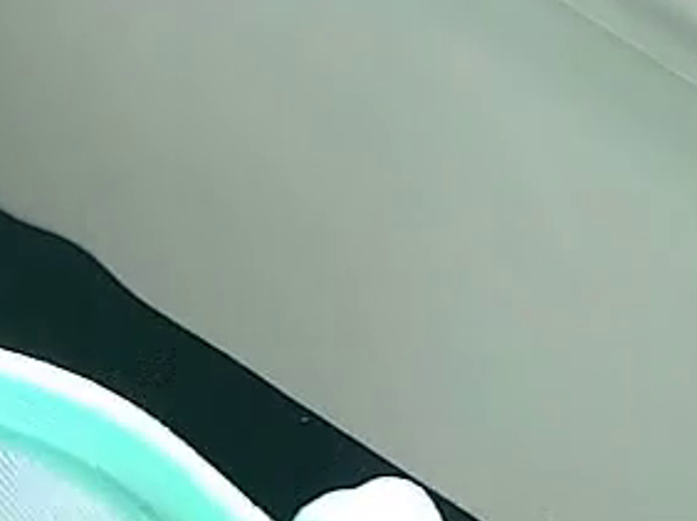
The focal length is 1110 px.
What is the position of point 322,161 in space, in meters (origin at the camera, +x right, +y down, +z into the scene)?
(-0.009, -0.036, 0.420)

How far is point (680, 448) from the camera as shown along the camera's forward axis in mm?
400

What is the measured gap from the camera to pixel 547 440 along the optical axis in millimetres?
433

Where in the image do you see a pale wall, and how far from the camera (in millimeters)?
(690,290), 364 millimeters

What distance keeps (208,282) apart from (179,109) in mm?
77

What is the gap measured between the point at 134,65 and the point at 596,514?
25.0 cm

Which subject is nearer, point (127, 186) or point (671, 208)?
point (671, 208)

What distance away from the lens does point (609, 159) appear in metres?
0.357

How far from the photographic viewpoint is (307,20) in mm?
394

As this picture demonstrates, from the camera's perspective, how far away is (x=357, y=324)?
453mm

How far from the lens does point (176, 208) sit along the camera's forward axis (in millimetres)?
473

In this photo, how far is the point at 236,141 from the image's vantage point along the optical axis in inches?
17.20

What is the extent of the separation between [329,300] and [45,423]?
309 millimetres

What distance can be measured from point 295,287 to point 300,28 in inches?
4.32

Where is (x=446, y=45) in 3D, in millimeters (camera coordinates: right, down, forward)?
(32, -69, 369)

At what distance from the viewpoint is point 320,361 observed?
47.6 cm

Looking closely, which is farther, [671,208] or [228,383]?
[228,383]
